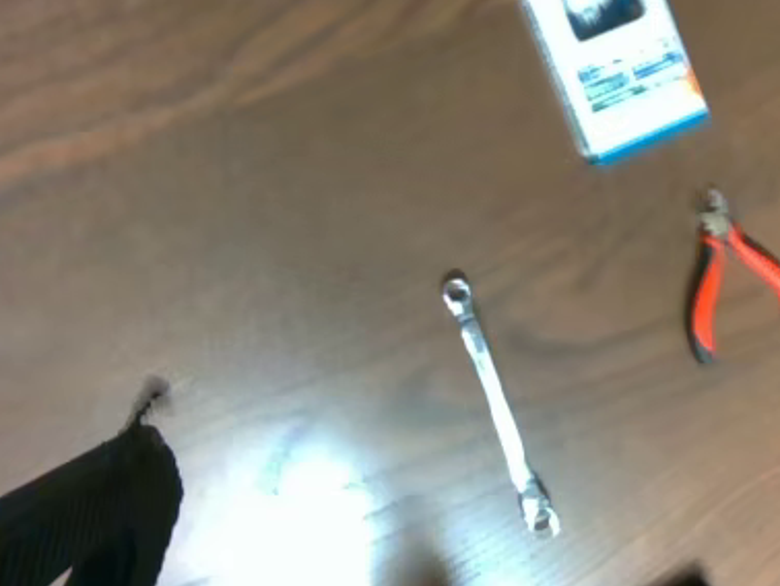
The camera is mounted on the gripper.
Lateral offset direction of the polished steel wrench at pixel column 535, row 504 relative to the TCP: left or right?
Should be right.
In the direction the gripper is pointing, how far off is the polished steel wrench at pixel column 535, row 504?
I'd say 9.2 inches.
